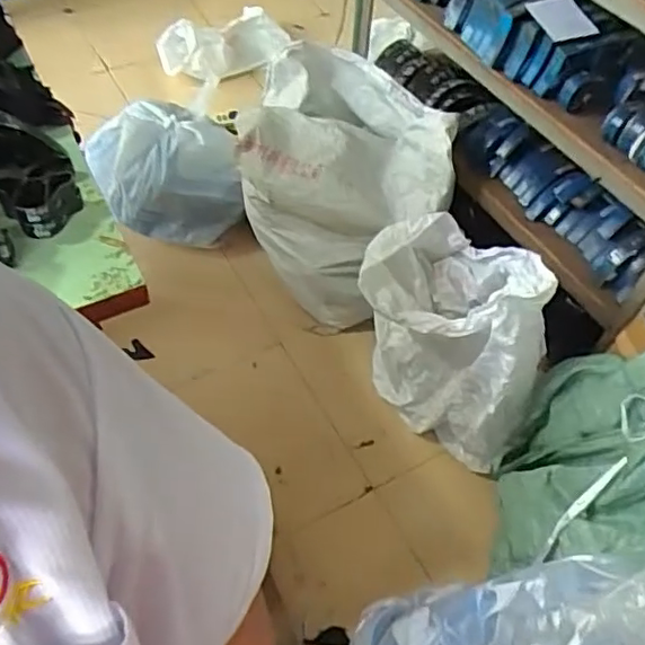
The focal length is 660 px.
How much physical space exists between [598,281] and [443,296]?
14.07 inches

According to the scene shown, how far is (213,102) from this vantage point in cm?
217.1

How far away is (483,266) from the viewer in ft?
5.043

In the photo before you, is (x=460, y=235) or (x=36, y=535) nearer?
(x=36, y=535)

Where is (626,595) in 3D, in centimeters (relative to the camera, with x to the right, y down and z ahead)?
(32.7, 29.4, 71.5)

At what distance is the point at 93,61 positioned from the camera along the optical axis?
7.244 feet

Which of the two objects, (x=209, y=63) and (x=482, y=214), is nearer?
(x=482, y=214)

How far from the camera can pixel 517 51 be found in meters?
1.413

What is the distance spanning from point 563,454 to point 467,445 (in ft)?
1.027

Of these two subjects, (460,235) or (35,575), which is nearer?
(35,575)

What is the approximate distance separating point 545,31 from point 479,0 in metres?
0.175

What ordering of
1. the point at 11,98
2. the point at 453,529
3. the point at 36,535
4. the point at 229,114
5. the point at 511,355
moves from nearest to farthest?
the point at 36,535
the point at 11,98
the point at 511,355
the point at 453,529
the point at 229,114

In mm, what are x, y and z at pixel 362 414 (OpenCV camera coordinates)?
(105, 240, 1739)

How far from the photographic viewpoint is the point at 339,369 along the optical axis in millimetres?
1791

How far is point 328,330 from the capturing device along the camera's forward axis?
1.863m

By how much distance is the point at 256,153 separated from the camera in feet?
5.432

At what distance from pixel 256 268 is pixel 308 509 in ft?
2.315

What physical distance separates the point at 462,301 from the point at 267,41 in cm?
135.9

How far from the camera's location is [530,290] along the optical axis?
3.958 feet

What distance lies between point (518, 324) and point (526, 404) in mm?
260

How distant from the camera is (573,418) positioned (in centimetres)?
134.4

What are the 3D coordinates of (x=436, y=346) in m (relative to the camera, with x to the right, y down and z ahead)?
(0.284, 0.060, 1.649)

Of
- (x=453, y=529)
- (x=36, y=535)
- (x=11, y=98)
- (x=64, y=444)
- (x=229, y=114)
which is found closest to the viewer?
(x=36, y=535)
